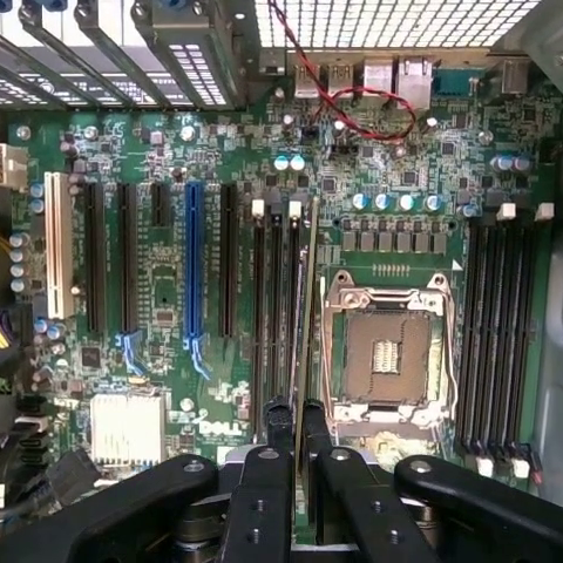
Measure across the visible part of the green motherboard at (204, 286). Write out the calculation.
Physical span ~ 27.6 cm
Opposite edges: (16, 294), (469, 276)
Span in pixels = sqrt((469 - 16)**2 + (294 - 276)**2) = 453 px
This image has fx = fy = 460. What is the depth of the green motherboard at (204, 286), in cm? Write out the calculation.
Distance = focal length * physical span / span in pixels = 460 * 27.6 / 453 = 28.0 cm
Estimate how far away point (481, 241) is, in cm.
26.3
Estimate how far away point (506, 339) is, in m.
0.27
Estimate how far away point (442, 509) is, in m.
0.10
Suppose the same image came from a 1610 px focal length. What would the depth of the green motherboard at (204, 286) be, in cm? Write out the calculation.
Distance = focal length * physical span / span in pixels = 1610 * 27.6 / 453 = 98.1 cm
